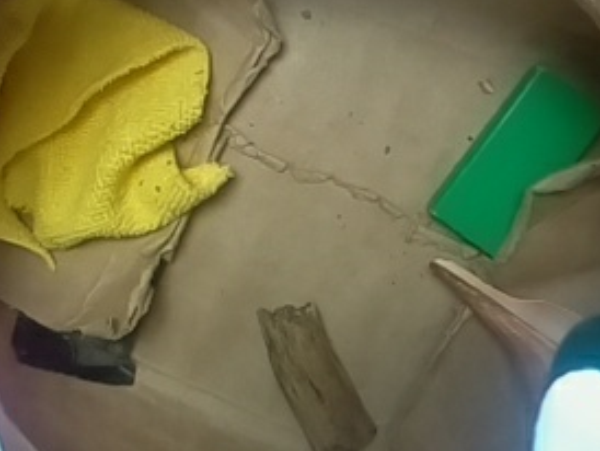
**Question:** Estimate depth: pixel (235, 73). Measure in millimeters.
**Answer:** Maybe 259 mm.

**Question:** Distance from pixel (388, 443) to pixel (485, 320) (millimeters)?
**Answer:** It's about 58 mm.

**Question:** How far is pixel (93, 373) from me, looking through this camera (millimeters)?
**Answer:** That's 273 mm.

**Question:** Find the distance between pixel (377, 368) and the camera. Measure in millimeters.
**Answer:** Roughly 276 mm from the viewpoint.

